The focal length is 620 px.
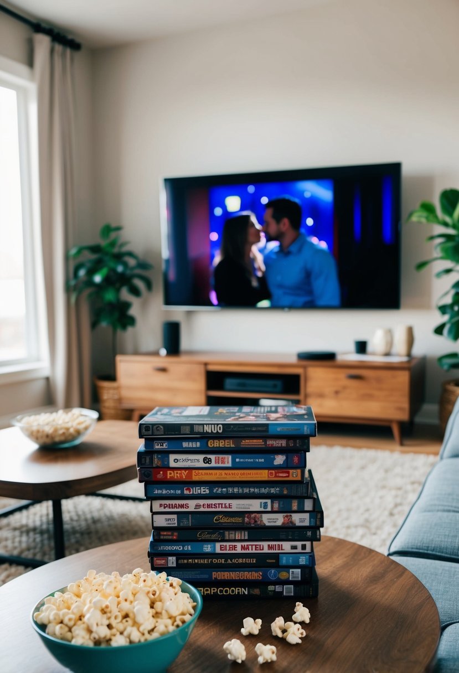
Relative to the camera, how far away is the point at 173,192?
14.3 feet

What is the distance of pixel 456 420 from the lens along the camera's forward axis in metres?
2.10

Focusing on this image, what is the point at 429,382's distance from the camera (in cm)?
396

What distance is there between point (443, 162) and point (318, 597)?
3415 millimetres

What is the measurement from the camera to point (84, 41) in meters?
4.54

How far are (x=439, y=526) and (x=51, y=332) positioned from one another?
3365mm

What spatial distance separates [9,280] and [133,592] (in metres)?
3.71

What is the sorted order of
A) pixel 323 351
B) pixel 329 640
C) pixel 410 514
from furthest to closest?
pixel 323 351 > pixel 410 514 > pixel 329 640

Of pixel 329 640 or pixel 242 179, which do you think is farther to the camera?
pixel 242 179

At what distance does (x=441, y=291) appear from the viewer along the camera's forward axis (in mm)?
3838

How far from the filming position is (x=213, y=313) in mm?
4453

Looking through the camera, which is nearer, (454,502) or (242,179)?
(454,502)

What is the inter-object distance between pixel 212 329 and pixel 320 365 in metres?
1.09

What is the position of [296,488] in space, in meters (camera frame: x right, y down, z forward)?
(0.10, 0.22, 0.92)

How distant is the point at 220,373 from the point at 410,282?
1338 millimetres

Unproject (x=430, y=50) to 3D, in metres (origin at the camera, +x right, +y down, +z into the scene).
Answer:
(1.21, -1.73, 3.76)

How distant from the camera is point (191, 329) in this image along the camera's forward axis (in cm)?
454

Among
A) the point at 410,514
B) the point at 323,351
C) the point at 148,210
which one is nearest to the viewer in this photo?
the point at 410,514

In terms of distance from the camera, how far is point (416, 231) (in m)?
3.89

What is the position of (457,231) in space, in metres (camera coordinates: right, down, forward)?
(1.23, -0.56, 3.36)

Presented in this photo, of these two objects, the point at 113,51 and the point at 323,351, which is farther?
the point at 113,51

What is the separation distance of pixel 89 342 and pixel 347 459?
217 centimetres

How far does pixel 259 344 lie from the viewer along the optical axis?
14.3 feet
